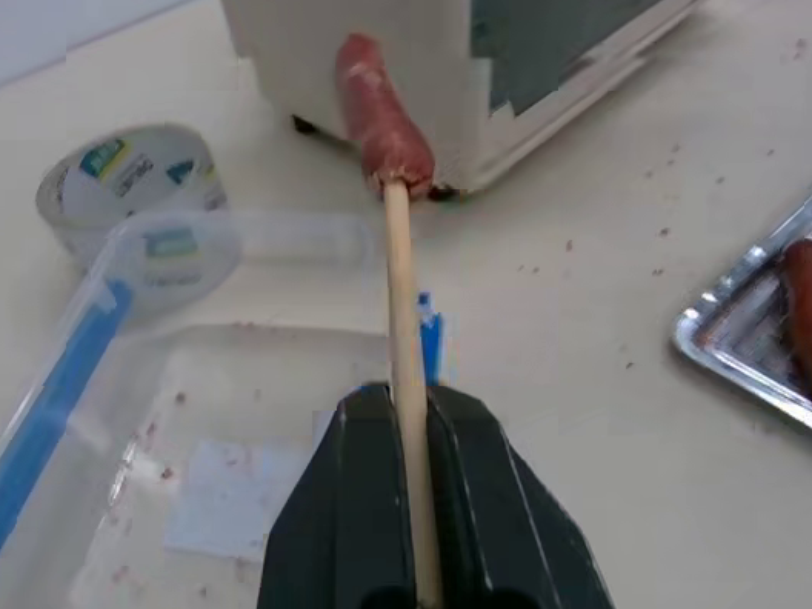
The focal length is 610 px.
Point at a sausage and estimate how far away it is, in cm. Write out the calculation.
Position in the image: (380, 129)
Opposite edges: (348, 134), (403, 106)
Size in the image = sqrt((403 - 348)^2 + (134 - 106)^2) = 62 px
Actual size: about 1.4 cm
Distance from the camera = focal length * actual size / size in the image = 610 * 1.4 / 62 = 13.8 cm
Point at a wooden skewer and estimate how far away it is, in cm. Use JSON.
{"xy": [406, 346], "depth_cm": 9.3}
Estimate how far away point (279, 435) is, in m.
0.28
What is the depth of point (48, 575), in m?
0.24
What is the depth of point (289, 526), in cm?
6.7
